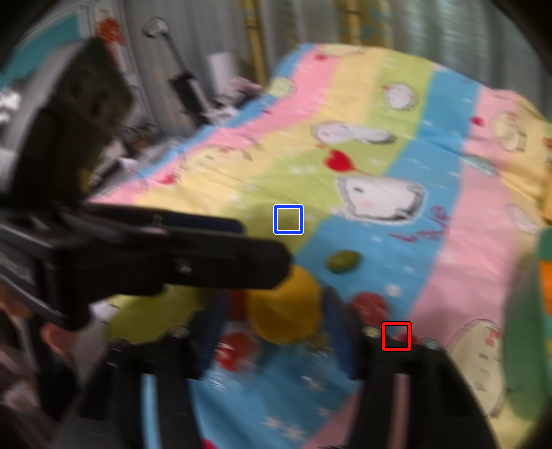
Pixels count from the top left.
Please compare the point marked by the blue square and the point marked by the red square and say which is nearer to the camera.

the point marked by the red square

